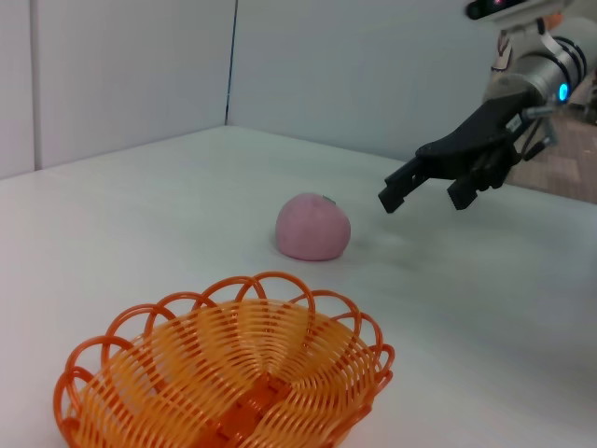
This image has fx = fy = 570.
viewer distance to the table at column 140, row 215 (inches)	19.3
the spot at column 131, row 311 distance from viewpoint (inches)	10.5
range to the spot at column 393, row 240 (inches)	20.1
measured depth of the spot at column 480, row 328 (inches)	15.0
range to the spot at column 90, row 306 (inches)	13.7
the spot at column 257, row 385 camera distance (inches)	11.1
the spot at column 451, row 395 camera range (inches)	12.2
